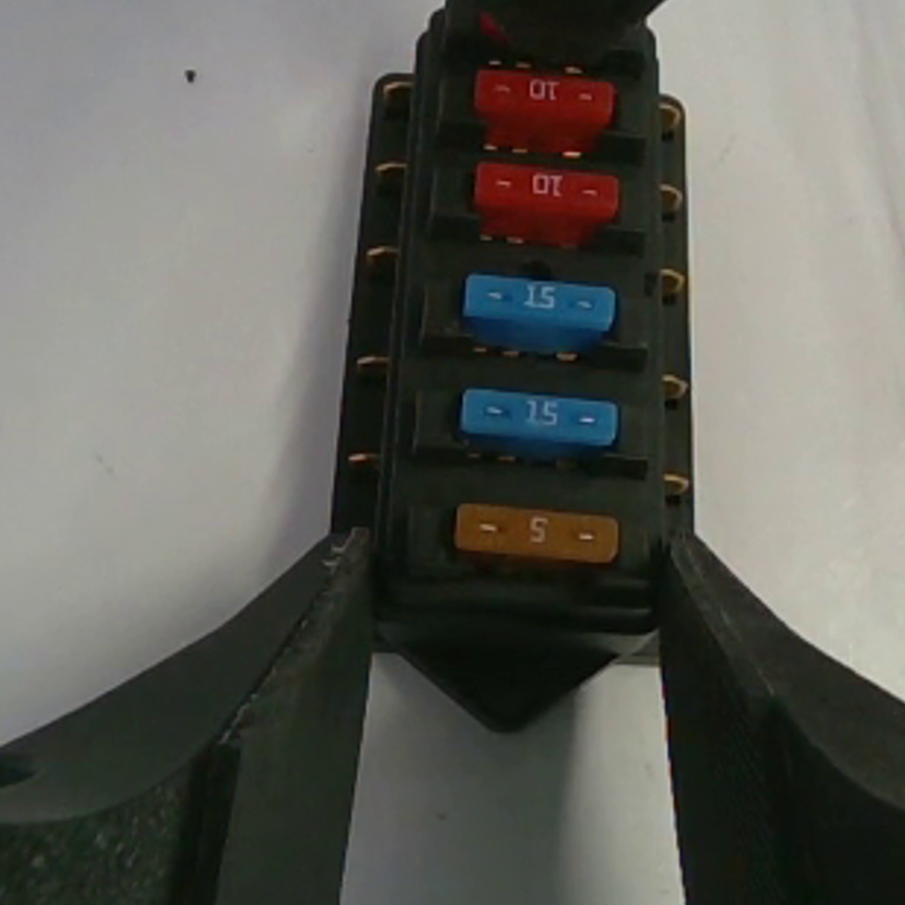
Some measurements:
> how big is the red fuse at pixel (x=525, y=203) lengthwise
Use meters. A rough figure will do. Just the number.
0.02
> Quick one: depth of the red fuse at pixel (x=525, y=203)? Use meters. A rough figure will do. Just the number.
0.15
